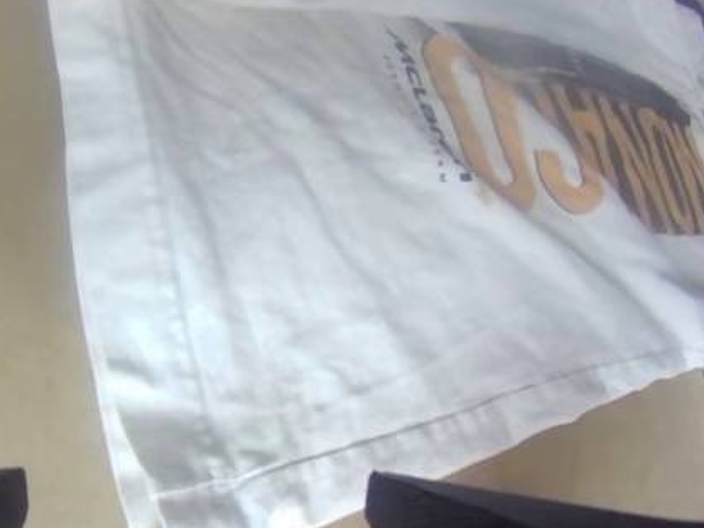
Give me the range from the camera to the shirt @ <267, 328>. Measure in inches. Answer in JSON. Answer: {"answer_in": 7.9}
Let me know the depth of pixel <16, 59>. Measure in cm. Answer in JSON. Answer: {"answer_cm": 18.4}
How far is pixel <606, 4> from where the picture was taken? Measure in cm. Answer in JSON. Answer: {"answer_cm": 43.5}
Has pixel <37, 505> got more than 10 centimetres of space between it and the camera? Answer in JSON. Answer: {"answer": true}
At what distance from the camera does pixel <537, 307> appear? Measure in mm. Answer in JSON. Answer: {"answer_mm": 275}
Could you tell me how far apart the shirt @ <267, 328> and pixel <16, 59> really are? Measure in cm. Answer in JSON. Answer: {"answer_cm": 13.9}
